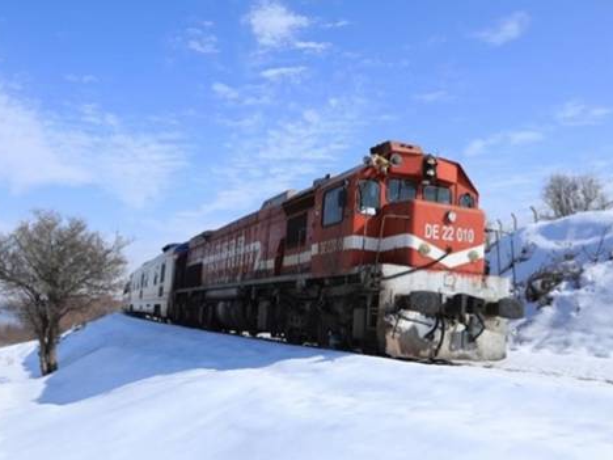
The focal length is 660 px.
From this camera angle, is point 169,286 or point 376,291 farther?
point 169,286

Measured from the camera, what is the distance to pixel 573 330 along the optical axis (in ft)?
54.6

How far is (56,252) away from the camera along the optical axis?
2295 cm

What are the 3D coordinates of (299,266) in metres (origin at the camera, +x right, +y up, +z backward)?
(-0.15, -0.73, -13.19)

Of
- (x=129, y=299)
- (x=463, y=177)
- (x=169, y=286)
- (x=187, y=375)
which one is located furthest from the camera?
(x=129, y=299)

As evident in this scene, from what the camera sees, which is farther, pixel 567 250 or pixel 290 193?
pixel 567 250

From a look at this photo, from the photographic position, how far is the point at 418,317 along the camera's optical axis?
34.4 feet

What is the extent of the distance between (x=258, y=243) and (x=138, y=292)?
21370mm

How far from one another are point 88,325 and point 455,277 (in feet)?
116

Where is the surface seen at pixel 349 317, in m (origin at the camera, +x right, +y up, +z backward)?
(0.73, -1.50, -11.30)

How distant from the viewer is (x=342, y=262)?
11139 millimetres

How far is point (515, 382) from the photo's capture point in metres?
6.98

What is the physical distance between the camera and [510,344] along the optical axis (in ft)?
55.3

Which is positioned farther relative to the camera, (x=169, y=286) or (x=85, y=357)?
(x=169, y=286)

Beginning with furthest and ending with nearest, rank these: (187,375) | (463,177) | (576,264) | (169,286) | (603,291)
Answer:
1. (169,286)
2. (576,264)
3. (603,291)
4. (463,177)
5. (187,375)

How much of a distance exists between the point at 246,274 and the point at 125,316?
76.9 feet

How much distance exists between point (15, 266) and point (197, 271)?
21.3ft

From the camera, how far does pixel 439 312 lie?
1040cm

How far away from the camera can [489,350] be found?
11.1 m

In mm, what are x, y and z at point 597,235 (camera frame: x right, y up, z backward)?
(10378, -186, -23652)

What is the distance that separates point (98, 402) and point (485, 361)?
20.4 ft

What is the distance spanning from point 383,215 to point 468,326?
2280 mm

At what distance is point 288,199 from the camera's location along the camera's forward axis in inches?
560
